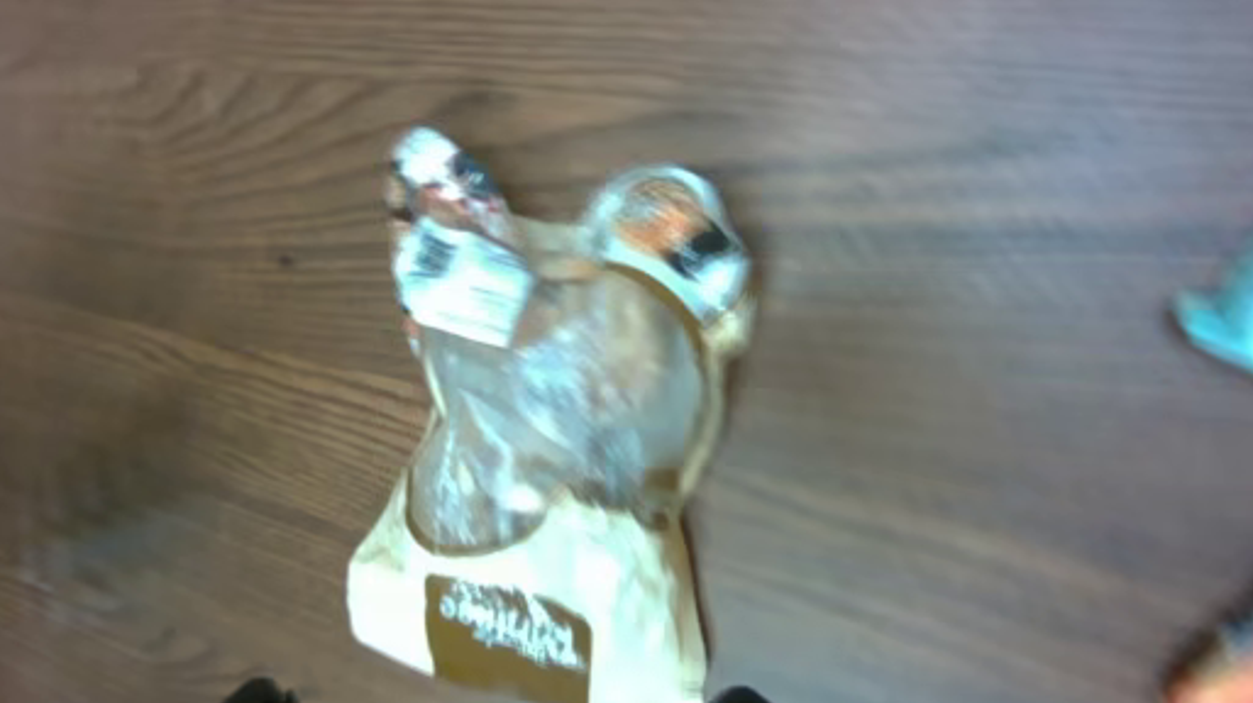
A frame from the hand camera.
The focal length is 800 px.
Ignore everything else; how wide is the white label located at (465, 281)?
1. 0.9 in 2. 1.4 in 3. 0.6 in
2
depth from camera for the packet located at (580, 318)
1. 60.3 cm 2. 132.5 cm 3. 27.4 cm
3
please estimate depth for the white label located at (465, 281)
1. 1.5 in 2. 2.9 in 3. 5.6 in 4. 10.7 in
4
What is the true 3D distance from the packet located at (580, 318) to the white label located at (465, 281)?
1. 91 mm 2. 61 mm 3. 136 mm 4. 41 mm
4
